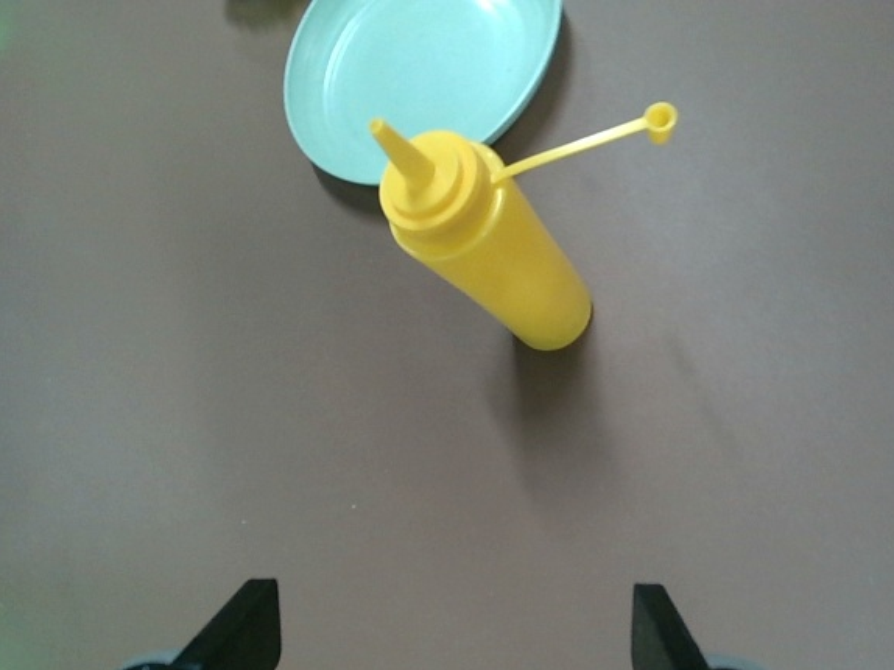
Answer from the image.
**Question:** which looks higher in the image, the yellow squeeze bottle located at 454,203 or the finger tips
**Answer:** the yellow squeeze bottle located at 454,203

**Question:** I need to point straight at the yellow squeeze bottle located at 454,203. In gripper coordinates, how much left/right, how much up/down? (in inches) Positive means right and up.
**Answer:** (-0.2, 4.4)

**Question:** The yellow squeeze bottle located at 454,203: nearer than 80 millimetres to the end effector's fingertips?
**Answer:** no

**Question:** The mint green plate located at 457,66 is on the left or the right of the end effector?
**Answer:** left

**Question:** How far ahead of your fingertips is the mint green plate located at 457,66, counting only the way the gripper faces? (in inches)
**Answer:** 10.2

